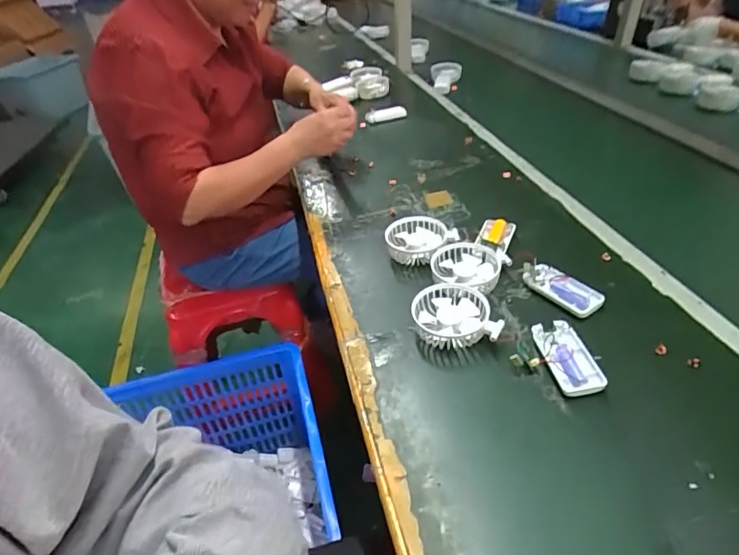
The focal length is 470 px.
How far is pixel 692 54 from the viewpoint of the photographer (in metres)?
1.41

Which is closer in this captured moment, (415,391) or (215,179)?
(415,391)

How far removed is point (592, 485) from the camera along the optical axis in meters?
0.41

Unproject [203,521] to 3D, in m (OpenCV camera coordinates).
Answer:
(-0.091, 0.133, 0.255)

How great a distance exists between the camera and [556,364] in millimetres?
493

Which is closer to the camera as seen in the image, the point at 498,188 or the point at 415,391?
the point at 415,391

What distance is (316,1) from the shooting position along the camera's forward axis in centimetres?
173.5

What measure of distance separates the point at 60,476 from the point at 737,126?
1.51m

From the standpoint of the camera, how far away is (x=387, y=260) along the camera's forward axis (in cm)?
68.5

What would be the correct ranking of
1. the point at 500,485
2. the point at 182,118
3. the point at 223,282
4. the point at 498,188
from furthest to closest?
the point at 223,282
the point at 498,188
the point at 182,118
the point at 500,485

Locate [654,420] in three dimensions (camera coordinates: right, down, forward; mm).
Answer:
(274, 138, 450)

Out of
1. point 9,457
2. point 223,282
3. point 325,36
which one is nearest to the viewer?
point 9,457

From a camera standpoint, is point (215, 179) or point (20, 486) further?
point (215, 179)

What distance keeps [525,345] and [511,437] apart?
122 millimetres

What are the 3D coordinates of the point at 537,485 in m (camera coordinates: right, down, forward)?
(0.149, 0.184, 0.414)

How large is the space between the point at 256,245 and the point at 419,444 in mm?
592

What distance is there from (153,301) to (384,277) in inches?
59.07

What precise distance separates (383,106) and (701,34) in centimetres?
118.1

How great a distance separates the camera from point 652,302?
57.2 centimetres

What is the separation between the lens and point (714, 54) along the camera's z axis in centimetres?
138.3

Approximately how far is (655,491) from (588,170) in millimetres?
1087

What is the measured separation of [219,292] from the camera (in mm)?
1005

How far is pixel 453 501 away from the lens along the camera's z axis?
41.1 cm
